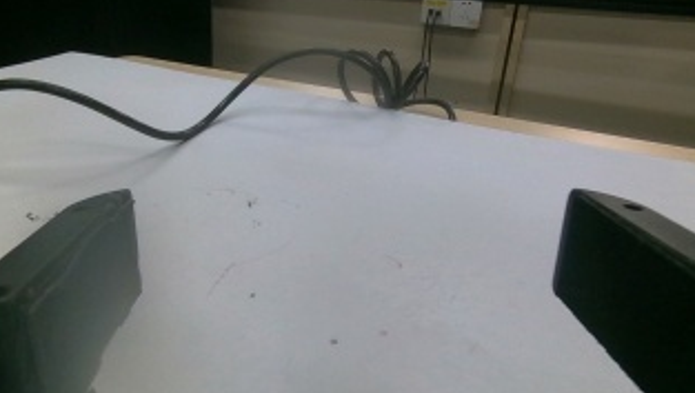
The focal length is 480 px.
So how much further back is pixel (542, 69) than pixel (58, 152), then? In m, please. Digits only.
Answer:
1.06
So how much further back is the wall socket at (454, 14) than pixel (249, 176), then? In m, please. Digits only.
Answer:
1.10
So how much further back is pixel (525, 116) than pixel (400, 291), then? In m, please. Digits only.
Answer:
1.25
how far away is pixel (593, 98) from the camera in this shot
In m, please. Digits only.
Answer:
1.39
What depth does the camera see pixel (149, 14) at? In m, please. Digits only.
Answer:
1.28
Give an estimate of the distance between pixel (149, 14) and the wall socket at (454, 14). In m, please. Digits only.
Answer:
0.87
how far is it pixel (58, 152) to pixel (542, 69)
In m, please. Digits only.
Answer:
1.35
